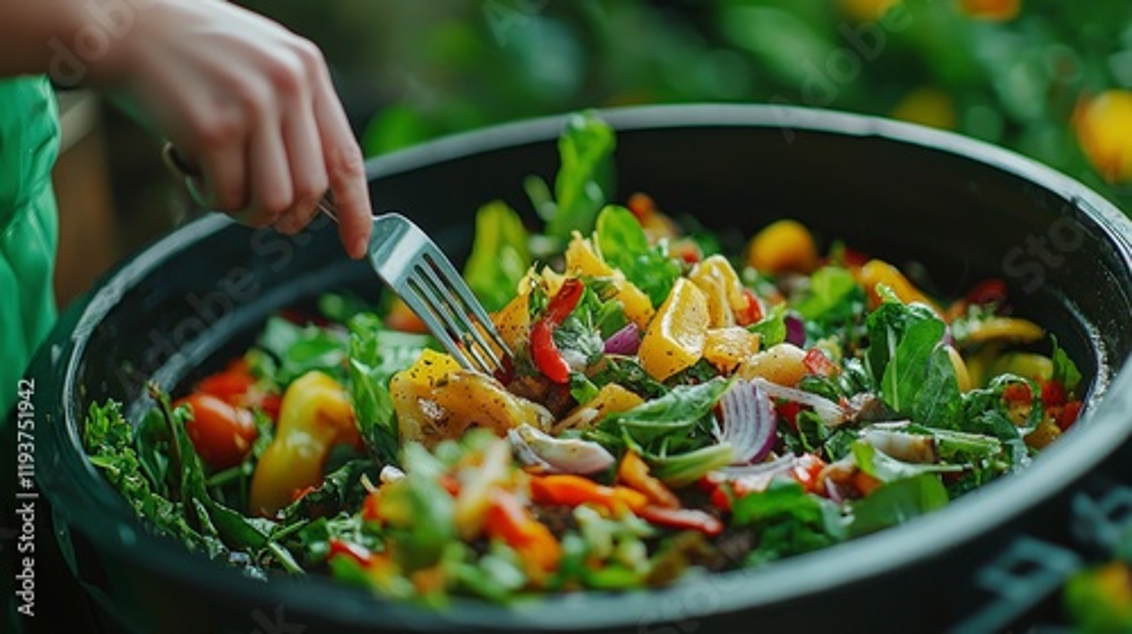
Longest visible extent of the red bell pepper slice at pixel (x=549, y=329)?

approximately 4.3 cm

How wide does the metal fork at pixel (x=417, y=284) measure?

approximately 2.8 cm

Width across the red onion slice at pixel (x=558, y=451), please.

approximately 1.4 cm

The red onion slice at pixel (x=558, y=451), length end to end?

approximately 4.4 cm

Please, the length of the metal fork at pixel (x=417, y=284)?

approximately 17.5 cm

